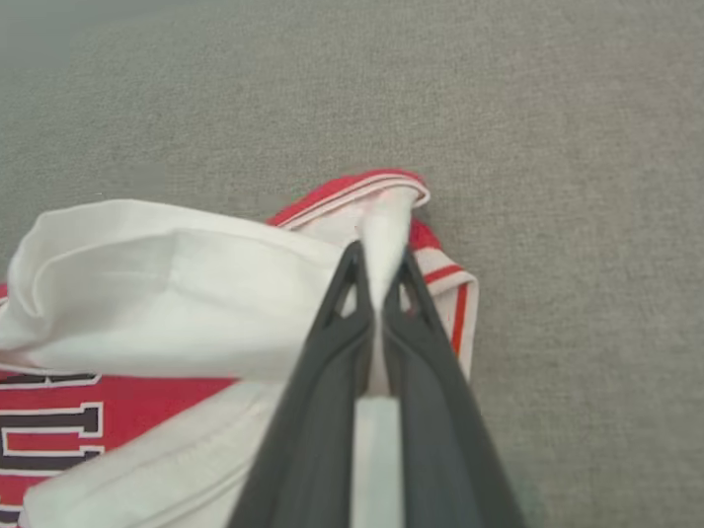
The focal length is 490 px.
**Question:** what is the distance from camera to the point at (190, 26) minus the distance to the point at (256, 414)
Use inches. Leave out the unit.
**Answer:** 6.4

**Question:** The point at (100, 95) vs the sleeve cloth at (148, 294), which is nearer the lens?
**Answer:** sleeve cloth at (148, 294)

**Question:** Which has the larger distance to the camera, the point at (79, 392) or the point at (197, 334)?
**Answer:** point at (79, 392)

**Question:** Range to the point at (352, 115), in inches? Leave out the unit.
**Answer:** 9.1

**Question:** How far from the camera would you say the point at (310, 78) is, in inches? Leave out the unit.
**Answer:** 10.0

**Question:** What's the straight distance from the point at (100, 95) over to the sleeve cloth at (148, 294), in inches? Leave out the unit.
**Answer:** 8.8

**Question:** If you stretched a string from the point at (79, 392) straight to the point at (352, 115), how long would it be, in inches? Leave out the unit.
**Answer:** 6.6

